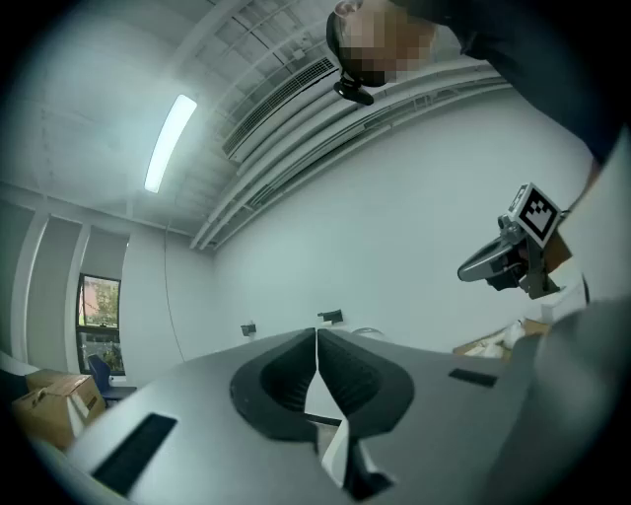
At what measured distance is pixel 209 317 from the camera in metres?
2.207

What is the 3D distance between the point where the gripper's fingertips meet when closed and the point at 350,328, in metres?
1.157

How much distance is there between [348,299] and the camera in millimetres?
1167

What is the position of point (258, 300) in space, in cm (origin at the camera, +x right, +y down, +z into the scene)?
(-71.2, 56.3, 175.1)

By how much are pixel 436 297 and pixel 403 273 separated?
0.280 metres

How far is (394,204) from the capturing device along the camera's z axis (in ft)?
3.652

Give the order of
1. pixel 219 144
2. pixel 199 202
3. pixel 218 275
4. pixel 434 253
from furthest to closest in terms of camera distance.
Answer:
pixel 218 275 > pixel 199 202 > pixel 219 144 > pixel 434 253

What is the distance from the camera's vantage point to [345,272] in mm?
1228

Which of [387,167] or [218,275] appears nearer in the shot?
[387,167]

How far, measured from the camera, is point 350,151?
4.795 feet

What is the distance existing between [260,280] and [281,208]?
96.2 cm

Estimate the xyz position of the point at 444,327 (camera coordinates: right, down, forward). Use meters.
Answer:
(0.848, 0.482, 0.750)

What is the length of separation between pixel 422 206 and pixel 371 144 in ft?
3.007

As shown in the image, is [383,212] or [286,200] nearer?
[383,212]

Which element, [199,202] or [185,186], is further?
[199,202]

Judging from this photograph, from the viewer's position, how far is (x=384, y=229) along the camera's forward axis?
3.695ft

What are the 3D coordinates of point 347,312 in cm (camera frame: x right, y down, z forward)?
(25.4, 46.0, 114.8)

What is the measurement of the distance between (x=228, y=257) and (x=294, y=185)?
171.9cm

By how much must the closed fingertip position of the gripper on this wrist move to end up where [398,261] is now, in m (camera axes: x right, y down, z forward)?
(0.602, -0.004, 0.909)

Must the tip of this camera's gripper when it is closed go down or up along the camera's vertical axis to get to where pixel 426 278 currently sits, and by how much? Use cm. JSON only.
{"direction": "down", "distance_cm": 10.9}

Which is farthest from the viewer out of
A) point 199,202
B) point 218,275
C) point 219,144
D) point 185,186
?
point 218,275

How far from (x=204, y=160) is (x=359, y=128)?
186.0cm

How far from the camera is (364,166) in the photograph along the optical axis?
1.335 m

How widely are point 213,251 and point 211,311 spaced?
1.228 m

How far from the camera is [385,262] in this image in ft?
3.520

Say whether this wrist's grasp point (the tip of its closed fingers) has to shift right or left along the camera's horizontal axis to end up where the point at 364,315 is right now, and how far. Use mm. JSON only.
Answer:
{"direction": "right", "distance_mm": 361}

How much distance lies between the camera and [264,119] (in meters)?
1.032
